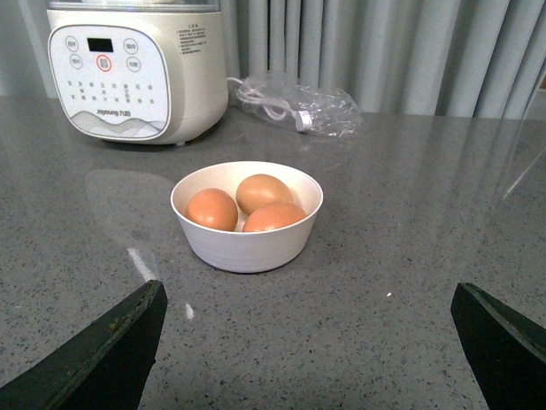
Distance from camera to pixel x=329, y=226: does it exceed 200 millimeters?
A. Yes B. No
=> A
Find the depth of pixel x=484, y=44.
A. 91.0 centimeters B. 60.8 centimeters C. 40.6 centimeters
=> B
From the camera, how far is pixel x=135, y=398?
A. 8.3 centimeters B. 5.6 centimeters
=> A
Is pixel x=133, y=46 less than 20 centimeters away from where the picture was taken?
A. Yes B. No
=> B
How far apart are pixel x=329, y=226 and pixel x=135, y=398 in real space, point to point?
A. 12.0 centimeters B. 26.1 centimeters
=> B
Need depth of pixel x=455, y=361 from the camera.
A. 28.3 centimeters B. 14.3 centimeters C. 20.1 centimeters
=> C
